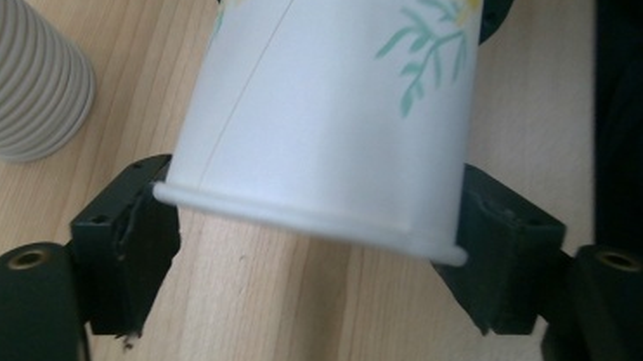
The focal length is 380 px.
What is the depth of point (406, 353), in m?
0.144
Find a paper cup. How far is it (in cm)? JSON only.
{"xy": [319, 148], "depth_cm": 7.6}
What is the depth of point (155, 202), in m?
0.085
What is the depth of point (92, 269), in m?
0.073
